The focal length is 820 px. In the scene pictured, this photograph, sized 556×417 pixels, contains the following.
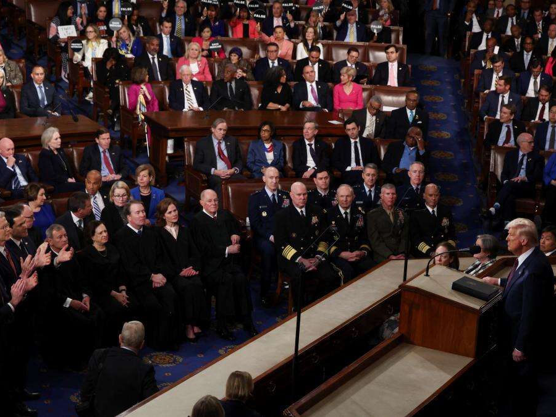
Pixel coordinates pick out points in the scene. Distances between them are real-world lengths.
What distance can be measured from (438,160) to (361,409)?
623 centimetres

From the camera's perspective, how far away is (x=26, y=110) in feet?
30.3

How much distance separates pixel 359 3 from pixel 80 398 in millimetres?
8958

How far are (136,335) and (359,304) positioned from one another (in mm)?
1446

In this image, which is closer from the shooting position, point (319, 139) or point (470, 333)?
point (470, 333)

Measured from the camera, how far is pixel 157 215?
21.5ft

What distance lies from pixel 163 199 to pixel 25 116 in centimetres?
314

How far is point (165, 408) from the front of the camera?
159 inches

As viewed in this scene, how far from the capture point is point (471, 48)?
12062 mm

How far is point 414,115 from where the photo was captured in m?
9.13

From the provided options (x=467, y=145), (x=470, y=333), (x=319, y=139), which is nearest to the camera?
(x=470, y=333)

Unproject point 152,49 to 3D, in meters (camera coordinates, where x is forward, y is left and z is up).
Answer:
(10.11, 1.53, 1.94)

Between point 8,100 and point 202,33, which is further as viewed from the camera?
point 202,33

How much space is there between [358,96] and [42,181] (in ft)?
12.9

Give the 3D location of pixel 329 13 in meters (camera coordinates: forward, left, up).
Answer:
(12.41, -0.78, 2.94)

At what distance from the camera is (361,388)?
416 cm

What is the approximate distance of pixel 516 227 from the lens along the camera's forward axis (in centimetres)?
473

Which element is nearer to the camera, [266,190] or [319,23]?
[266,190]

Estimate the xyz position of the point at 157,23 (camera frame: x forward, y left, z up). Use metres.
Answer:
(12.12, 1.75, 2.71)

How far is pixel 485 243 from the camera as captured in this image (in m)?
5.68

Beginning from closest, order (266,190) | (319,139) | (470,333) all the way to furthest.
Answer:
(470,333) < (266,190) < (319,139)

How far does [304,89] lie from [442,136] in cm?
190

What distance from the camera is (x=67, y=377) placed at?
5.69 metres
